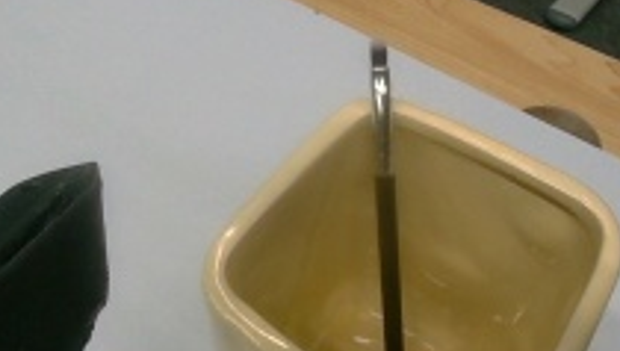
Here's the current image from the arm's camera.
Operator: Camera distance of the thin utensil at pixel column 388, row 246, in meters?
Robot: approx. 0.179 meters
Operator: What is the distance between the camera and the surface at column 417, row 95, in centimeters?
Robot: approx. 34.1 centimeters
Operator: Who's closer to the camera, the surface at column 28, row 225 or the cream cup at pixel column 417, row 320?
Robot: the surface at column 28, row 225
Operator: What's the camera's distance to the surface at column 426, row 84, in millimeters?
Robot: approx. 347 millimeters
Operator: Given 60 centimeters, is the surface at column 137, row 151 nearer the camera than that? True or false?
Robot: true
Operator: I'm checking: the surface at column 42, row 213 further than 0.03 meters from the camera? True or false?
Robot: true
